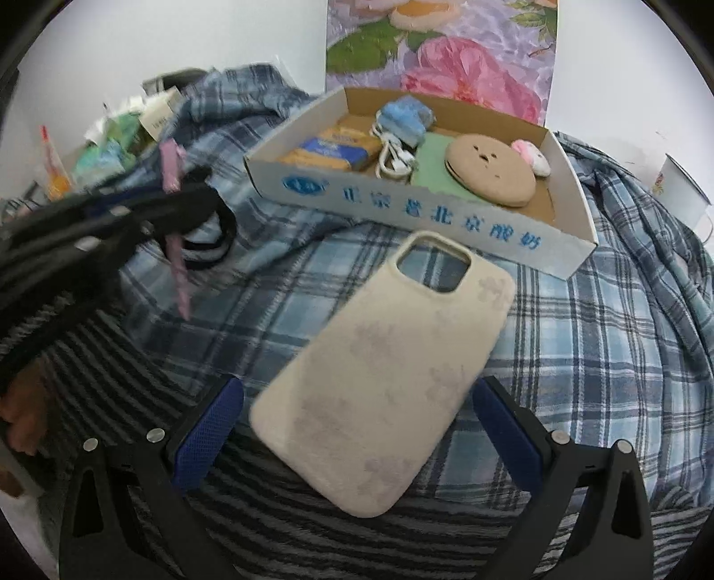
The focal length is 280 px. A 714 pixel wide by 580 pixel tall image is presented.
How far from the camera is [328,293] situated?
15.3 cm

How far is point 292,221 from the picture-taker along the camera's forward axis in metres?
0.185

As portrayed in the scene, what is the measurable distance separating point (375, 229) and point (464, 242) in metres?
0.059

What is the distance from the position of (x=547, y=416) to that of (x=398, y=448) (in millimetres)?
81

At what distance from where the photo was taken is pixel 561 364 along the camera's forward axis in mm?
119

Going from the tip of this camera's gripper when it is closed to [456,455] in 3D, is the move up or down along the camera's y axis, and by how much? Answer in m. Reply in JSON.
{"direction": "down", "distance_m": 0.034}

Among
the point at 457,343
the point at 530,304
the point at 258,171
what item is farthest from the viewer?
the point at 258,171

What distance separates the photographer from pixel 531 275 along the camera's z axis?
0.152 m

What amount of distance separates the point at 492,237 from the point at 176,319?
19.4 centimetres

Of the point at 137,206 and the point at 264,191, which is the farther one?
the point at 264,191

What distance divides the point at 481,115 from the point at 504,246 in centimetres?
18.2

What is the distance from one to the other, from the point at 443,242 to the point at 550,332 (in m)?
0.085

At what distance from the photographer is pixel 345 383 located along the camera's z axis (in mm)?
110

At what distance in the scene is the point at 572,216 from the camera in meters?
0.148

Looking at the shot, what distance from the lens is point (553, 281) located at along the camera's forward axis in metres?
0.148

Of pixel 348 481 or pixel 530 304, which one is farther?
pixel 530 304

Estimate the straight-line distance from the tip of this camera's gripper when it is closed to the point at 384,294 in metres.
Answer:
0.041

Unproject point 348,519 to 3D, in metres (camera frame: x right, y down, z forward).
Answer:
(-0.003, 0.086, 0.081)

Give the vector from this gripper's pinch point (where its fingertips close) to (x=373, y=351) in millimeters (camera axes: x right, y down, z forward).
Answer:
(6, -13, -11)

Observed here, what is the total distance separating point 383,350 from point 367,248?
0.075 metres

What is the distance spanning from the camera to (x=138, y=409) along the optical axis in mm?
97

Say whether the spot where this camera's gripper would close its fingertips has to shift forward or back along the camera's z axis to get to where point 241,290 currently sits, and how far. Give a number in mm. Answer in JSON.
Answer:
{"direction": "forward", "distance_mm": 28}

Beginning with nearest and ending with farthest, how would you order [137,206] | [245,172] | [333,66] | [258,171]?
[137,206]
[258,171]
[245,172]
[333,66]

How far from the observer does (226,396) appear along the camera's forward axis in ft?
0.296

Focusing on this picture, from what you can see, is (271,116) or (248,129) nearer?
(248,129)

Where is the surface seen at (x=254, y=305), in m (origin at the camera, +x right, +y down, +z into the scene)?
(-0.059, 0.004, 0.152)

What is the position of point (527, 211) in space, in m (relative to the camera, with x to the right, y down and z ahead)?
(0.138, -0.070, 0.182)
